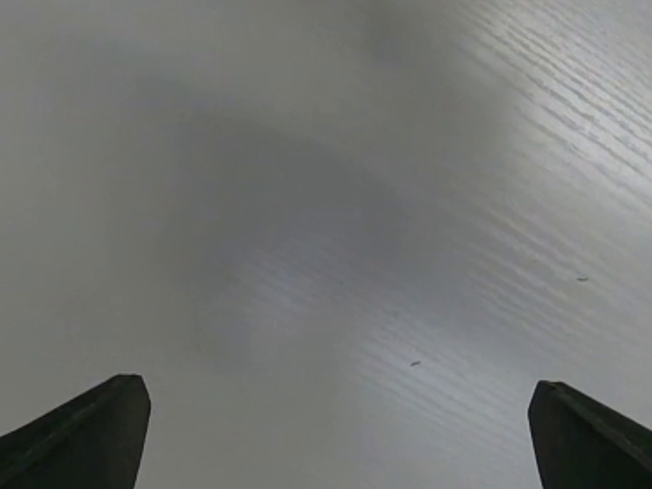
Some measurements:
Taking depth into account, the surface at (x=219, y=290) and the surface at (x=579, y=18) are 15.2 centimetres apart.
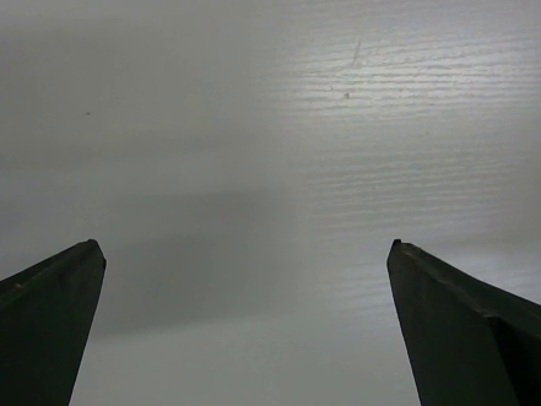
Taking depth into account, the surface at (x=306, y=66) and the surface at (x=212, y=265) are 10.5 centimetres apart.
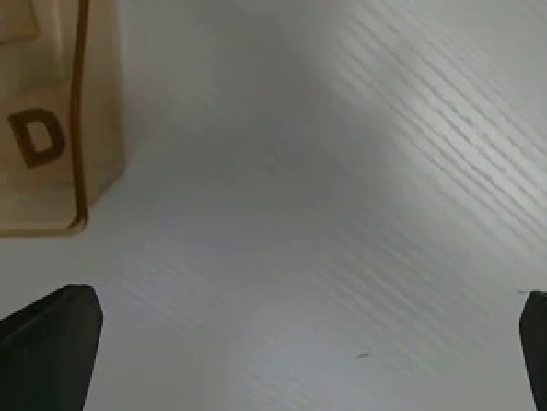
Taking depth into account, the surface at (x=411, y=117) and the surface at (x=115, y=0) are 11.3 centimetres apart.
